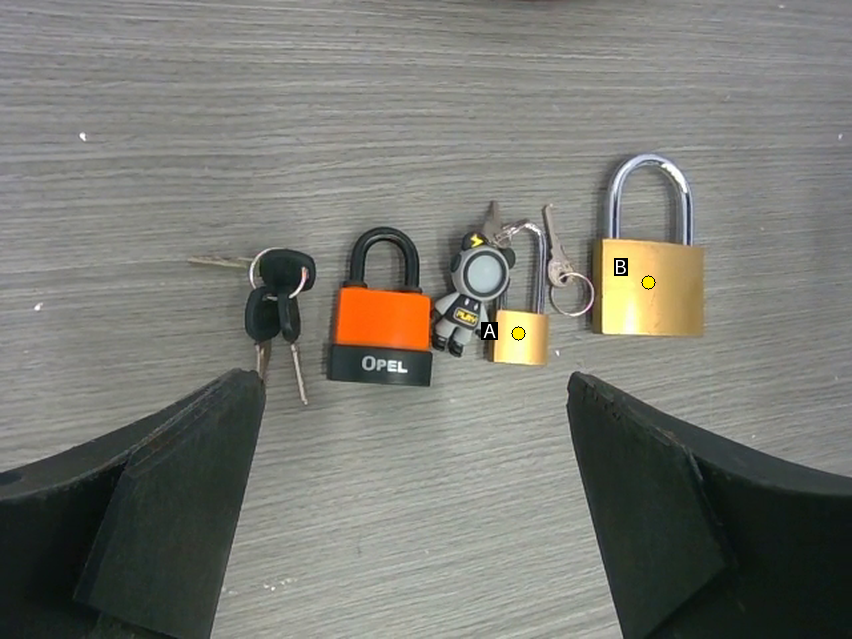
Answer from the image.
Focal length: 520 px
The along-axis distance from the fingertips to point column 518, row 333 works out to 78 mm.
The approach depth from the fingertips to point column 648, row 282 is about 109 mm.
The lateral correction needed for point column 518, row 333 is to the right.
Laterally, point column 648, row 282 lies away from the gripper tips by 121 mm to the right.
